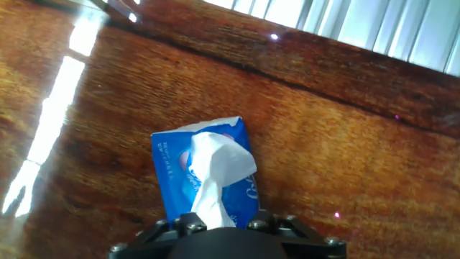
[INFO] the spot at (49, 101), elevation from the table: 0 mm
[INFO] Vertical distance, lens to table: 365 mm
